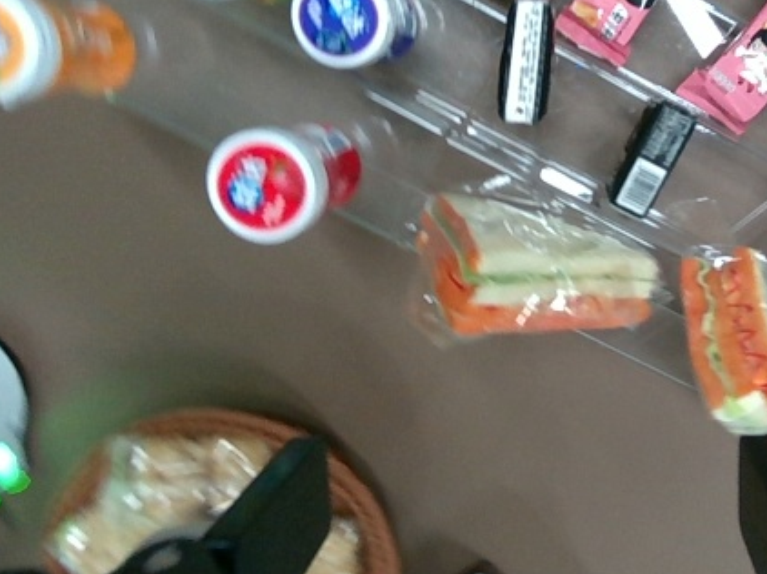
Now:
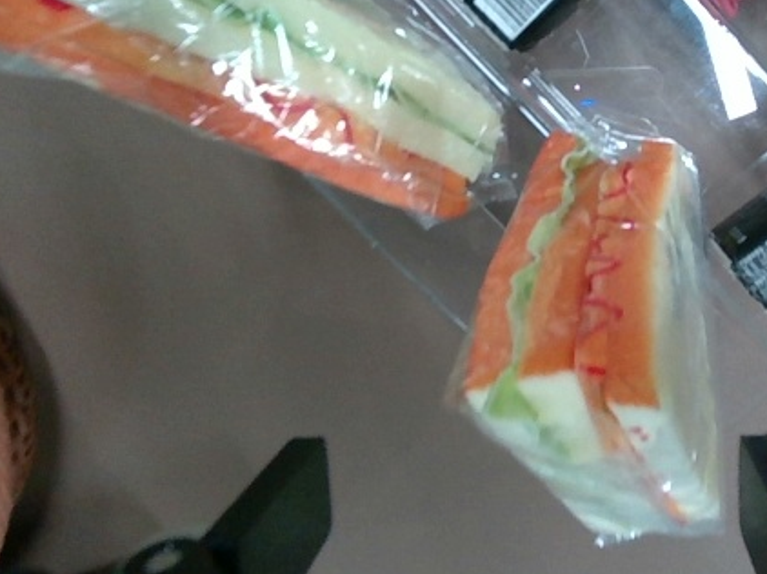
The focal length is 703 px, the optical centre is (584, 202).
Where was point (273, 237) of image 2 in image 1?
[490, 346]
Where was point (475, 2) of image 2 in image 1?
[617, 202]
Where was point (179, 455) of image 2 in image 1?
[470, 503]
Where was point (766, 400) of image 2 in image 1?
out of view
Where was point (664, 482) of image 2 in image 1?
out of view
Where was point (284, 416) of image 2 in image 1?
[531, 458]
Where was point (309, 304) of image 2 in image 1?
[526, 381]
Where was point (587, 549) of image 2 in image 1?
hidden
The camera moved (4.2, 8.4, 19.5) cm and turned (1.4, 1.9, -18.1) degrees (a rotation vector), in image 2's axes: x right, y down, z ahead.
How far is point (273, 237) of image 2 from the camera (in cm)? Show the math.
In image 1: (490, 346)
Lens distortion: small
Corrected for the turn = (490, 346) rotated by (-1.4, -1.9, 18.1) degrees = (423, 324)
Shift in x = 423 − 273 = 150 px
Pixels from centre = 423 − 584 = -161 px
Depth = (focal length × move right − pixels from centre × move ahead) ÷ shift = (703 × 4.2 − (-161) × 19.5) ÷ 150 = (2952.6 − (-3139.5)) ÷ 150 = 6092.1 ÷ 150 = 40.6 cm
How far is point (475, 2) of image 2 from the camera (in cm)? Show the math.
In image 1: (617, 202)
Lens distortion: small
Corrected for the turn = (617, 202) rotated by (-1.4, -1.9, 18.1) degrees = (590, 225)
Shift in y = 225 − 2 = 223 px
Pixels from centre = 225 − 202 = 23 px
Depth = (focal length × move down − pixels from centre × move ahead) ÷ shift = (703 × 8.4 − 23 × 19.5) ÷ 223 = (5905.2 − 448.5) ÷ 223 = 5456.7 ÷ 223 = 24.5 cm
